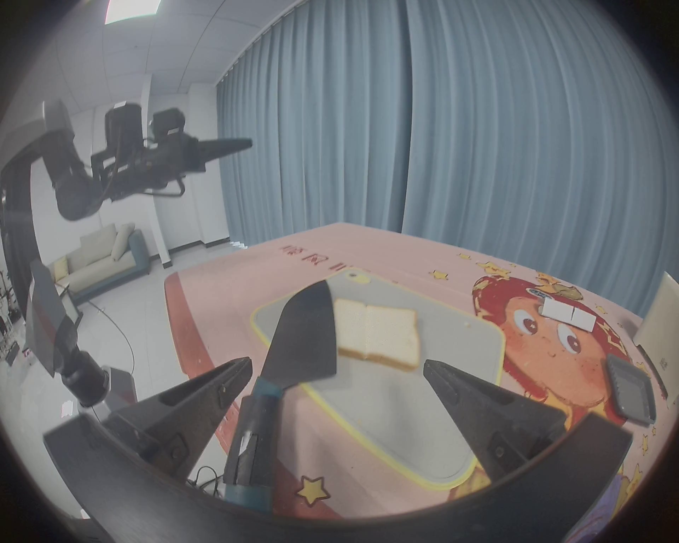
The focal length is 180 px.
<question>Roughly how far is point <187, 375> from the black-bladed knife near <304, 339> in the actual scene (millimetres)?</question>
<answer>approx. 123 mm</answer>
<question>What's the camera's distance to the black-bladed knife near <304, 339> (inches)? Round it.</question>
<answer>approx. 7 in</answer>
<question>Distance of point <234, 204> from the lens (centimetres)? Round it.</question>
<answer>approx. 250 cm</answer>
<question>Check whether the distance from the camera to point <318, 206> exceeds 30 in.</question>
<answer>yes</answer>
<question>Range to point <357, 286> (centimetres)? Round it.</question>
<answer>approx. 27 cm</answer>
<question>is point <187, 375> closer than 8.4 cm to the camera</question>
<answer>no</answer>
